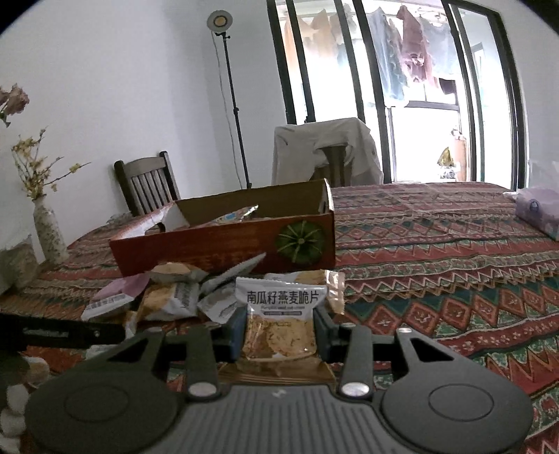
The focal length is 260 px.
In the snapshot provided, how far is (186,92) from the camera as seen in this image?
143.7 cm

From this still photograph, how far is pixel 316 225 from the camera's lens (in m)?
0.28

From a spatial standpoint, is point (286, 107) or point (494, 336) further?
point (286, 107)

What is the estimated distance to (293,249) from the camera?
29.9 centimetres

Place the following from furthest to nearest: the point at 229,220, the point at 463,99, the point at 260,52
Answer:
1. the point at 463,99
2. the point at 260,52
3. the point at 229,220

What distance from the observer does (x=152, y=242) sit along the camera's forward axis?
0.32 metres

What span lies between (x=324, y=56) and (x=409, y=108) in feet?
5.90

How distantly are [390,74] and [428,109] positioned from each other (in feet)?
4.76

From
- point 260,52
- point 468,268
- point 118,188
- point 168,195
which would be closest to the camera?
point 468,268

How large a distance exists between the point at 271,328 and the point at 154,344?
0.219 feet

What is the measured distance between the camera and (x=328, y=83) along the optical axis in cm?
178.8

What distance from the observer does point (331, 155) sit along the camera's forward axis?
116.8 centimetres

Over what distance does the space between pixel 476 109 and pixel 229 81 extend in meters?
2.09

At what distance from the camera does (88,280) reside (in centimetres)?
38.3

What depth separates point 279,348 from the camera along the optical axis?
119 millimetres

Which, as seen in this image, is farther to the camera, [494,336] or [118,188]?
[118,188]

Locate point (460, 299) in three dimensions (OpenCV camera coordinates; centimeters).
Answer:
(17.6, 4.6, 20.7)

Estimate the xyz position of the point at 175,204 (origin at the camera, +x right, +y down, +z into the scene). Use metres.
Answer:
(-0.230, -0.105, 0.530)

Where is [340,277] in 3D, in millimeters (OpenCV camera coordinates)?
(56, 24, 239)

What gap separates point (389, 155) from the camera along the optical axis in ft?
6.16

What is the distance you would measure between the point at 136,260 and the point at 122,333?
174 mm

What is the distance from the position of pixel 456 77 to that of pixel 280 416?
3516 mm

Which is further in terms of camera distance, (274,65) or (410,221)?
(274,65)
